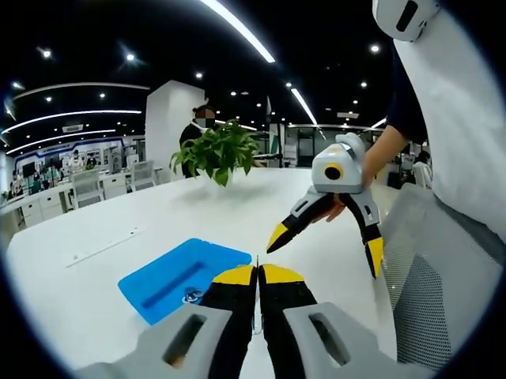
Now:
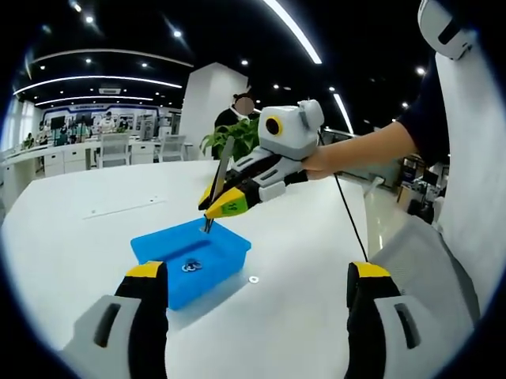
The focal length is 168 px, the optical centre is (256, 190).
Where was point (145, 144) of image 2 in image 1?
[115, 176]
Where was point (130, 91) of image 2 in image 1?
[92, 125]
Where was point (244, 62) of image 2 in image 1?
[199, 75]
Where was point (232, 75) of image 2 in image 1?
[189, 90]
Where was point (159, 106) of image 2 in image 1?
[122, 135]
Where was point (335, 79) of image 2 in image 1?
[291, 74]
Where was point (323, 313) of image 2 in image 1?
[349, 305]
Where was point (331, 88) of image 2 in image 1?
[288, 84]
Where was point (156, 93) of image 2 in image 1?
[118, 123]
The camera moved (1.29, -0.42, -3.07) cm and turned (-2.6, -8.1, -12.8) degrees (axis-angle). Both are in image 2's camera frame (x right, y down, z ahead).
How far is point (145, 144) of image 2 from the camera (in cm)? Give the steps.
Match in image 1: (115, 176)
Lens distortion: too large to triangulate
Depth ≈ 205.9 cm
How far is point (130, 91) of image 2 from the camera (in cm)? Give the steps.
Match in image 1: (92, 125)
Lens distortion: too large to triangulate
Depth ≈ 344.7 cm
